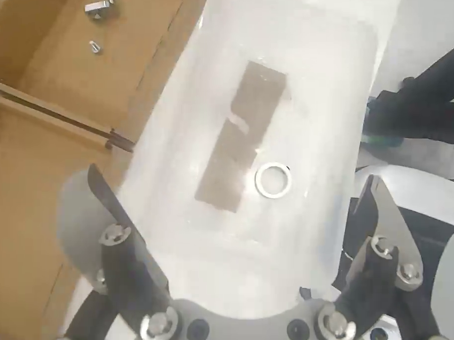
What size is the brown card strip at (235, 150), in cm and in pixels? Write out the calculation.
Physical size ≈ 23.9 cm
Endpoints: (214, 206), (268, 68)
Size in pixels = √((268 - 214)² + (206 - 68)²) = 148 px
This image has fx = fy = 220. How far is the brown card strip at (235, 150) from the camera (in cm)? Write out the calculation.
Distance = focal length × physical size / size in pixels = 220 × 23.9 / 148 = 35.5 cm
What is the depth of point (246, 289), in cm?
30.4
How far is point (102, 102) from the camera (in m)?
0.330
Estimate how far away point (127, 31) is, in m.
0.348
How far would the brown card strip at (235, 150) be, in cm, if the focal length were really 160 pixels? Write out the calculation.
Distance = focal length × physical size / size in pixels = 160 × 23.9 / 148 = 25.8 cm
